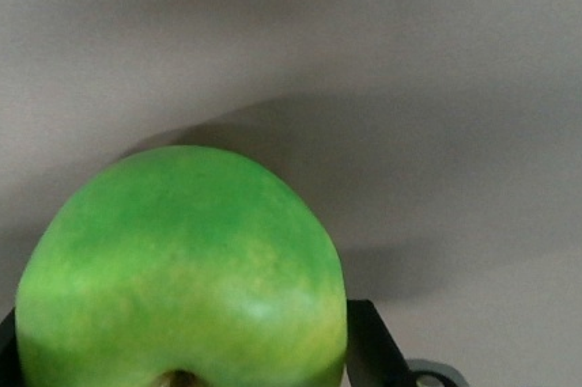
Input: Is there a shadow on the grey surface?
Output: Yes, there is a dark shadow on the grey surface.
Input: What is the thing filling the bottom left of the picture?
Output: A green apple
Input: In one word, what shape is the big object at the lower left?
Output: Round
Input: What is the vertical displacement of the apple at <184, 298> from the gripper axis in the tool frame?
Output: Up: 3.2 centimeters
